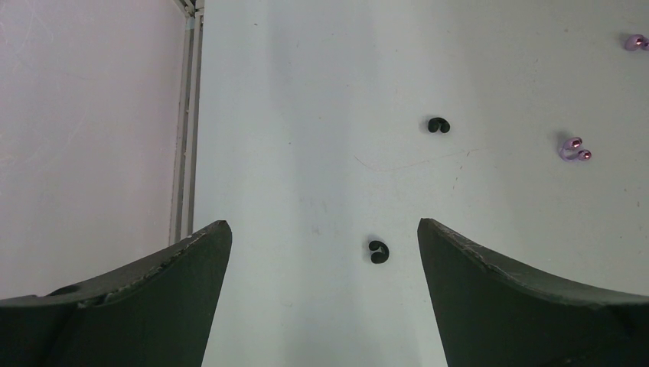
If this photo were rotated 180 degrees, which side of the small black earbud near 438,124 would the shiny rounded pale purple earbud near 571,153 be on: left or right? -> Left.
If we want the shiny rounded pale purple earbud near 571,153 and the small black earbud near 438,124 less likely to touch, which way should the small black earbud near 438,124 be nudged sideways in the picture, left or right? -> Left.
